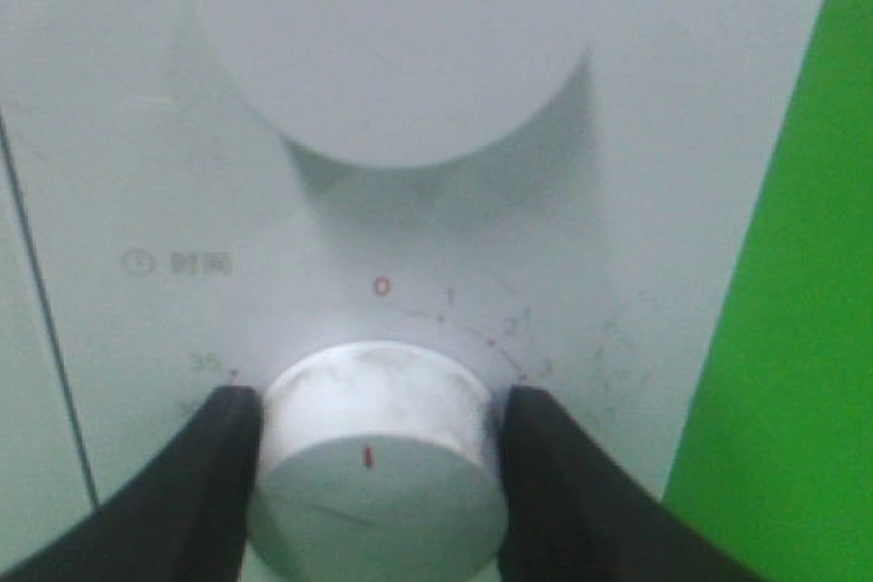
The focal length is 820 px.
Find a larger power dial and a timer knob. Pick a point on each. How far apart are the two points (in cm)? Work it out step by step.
Larger power dial: at (402, 4), depth ≈ 7.3 cm
Timer knob: at (371, 486), depth ≈ 10.7 cm
Difference across the image ≈ 5.3 cm
Depth difference = 10.7 - 7.3 = 3.4 cm
Distance = sqrt(difference across the image^2 + depth difference^2) = sqrt(5.3^2 + 3.4^2) = 6.3 cm
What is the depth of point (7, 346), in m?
0.115
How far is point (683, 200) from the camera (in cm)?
10.3
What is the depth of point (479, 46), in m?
0.075
